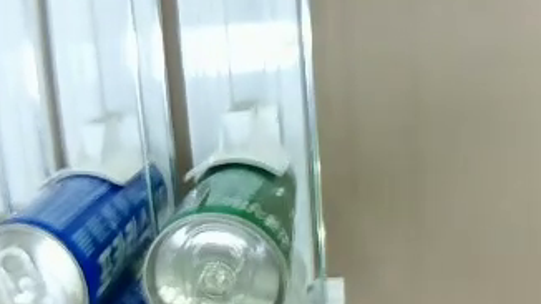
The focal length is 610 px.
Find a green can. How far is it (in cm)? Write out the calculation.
Pixel: (218, 264)
Opposite edges: (152, 243), (288, 266)
Apparent size = sqrt((288 - 152)^2 + (266 - 243)^2) = 138 px
True size: about 4.8 cm
Distance from the camera = focal length * true size / apparent size = 610 * 4.8 / 138 = 21.2 cm
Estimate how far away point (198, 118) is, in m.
0.327
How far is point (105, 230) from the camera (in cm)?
23.8
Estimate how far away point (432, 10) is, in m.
0.313
